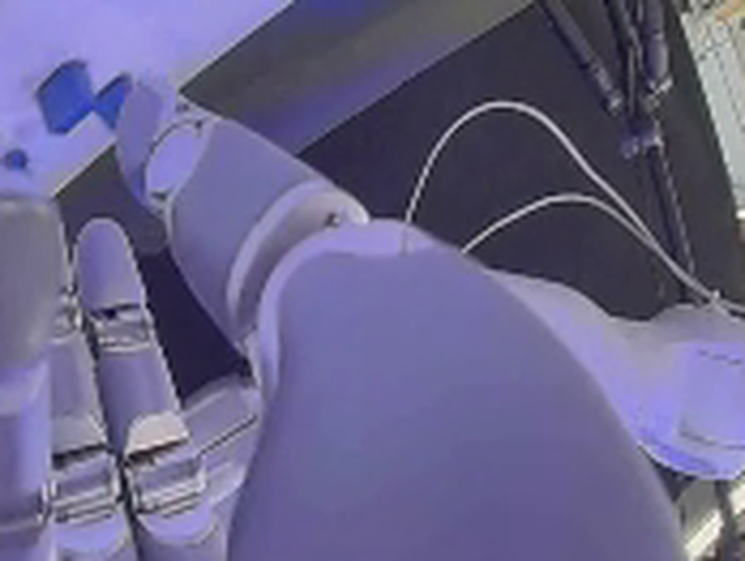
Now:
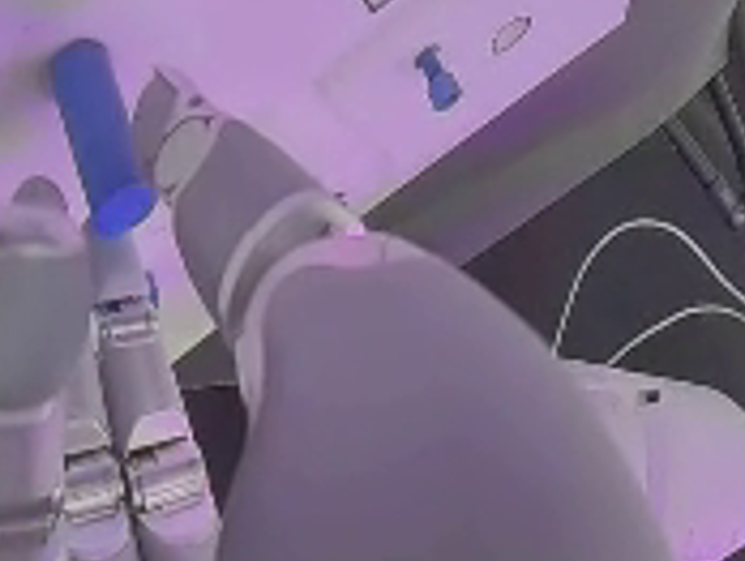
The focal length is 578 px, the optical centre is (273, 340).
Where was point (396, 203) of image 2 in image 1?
[206, 81]
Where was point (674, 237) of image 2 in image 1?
[536, 122]
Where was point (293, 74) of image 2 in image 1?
out of view
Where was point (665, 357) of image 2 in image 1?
[520, 249]
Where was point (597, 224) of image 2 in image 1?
[452, 105]
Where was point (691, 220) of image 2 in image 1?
[558, 105]
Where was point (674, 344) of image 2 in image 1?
[531, 235]
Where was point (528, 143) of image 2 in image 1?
[369, 12]
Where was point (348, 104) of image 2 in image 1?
out of view
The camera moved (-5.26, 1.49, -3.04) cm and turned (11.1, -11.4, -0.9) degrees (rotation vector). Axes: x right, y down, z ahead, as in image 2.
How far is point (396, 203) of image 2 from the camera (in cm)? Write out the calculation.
In image 1: (206, 81)
Lens distortion: too large to triangulate
Depth by eye: about 37.9 cm
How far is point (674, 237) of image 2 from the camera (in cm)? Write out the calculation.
In image 1: (536, 122)
Lens distortion: too large to triangulate
Depth by eye: about 62.8 cm
